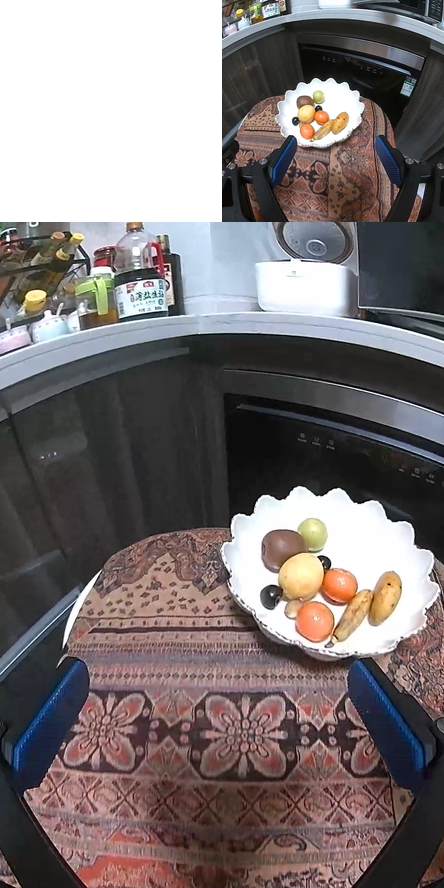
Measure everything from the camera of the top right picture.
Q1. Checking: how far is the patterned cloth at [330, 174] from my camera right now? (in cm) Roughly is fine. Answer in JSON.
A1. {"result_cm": 28}

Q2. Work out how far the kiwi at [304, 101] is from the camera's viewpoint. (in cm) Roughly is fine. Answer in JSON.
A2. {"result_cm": 41}

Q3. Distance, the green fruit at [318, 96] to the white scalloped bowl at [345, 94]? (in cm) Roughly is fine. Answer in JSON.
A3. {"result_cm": 10}

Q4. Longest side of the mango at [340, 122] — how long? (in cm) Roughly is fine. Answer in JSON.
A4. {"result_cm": 7}

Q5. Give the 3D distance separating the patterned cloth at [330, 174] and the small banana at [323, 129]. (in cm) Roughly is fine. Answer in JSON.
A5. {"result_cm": 13}

